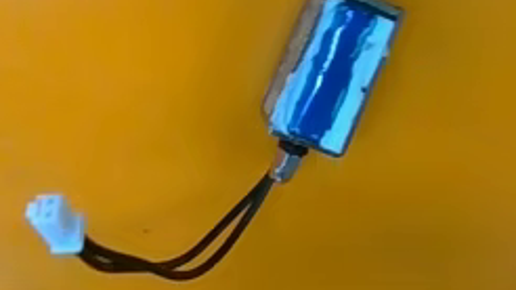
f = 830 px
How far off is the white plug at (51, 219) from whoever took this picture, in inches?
6.5
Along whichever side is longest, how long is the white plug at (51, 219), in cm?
1.4
